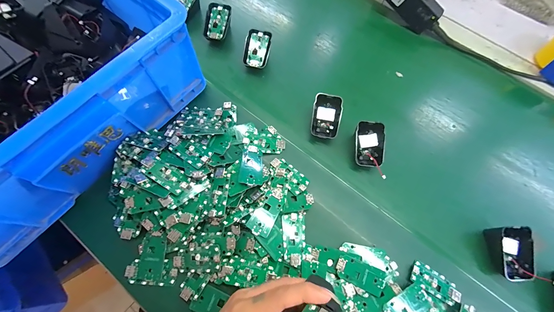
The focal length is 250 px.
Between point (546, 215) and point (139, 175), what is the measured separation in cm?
59.4

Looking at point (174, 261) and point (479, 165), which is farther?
point (479, 165)

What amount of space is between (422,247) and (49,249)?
2.503 ft

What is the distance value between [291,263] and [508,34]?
66.9 centimetres

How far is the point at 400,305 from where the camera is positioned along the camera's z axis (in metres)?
0.316

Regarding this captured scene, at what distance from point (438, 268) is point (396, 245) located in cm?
6.2

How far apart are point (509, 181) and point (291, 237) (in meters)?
0.376

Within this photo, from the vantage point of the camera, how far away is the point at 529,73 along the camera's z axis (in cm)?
49.2

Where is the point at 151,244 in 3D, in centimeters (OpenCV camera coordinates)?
(-16.7, 11.7, 33.7)

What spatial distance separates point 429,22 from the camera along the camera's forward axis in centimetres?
50.3

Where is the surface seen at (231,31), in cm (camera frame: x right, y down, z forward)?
(-9.1, -25.0, 50.9)

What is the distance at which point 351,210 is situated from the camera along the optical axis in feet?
1.215

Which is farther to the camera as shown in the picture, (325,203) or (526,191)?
(526,191)

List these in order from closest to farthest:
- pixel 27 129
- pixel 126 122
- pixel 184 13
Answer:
pixel 27 129 < pixel 184 13 < pixel 126 122

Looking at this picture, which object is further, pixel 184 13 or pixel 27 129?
pixel 184 13

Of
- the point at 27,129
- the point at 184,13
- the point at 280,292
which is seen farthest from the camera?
the point at 184,13

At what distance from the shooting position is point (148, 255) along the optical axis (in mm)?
332

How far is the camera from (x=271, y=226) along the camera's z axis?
0.334 m

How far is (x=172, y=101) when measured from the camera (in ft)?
1.293

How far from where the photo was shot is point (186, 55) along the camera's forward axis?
356 millimetres

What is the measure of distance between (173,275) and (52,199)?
0.188 meters

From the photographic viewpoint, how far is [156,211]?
325mm

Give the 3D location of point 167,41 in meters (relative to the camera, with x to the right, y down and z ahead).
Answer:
(-0.134, -0.140, 0.311)
